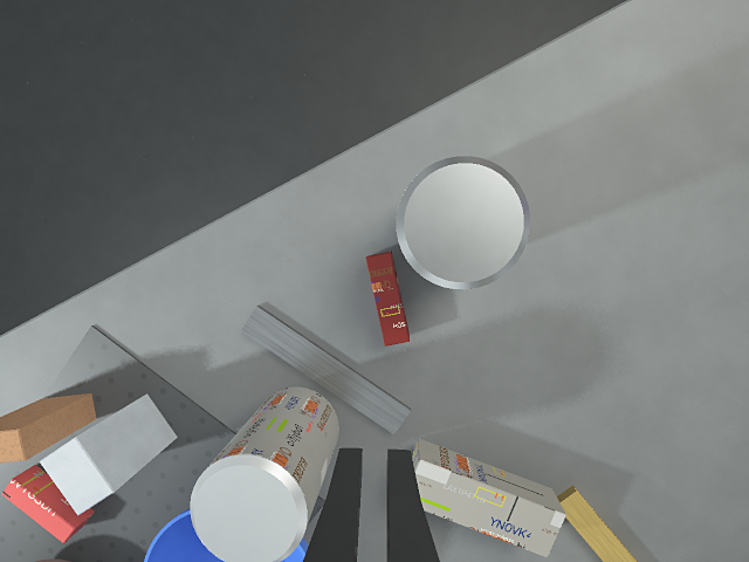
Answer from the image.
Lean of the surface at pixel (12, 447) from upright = 90°
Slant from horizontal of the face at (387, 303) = 0°
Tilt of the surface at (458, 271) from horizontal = 0°
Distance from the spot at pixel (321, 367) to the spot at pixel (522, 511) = 18 cm
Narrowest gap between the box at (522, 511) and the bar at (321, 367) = 2 cm
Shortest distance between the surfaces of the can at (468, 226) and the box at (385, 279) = 1 cm
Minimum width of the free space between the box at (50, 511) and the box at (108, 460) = 7 cm
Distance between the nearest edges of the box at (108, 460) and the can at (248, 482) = 7 cm
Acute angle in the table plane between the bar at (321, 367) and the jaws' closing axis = 32°
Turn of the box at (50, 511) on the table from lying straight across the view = 38°
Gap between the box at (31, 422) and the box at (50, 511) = 4 cm
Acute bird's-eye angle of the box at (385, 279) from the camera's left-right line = 78°
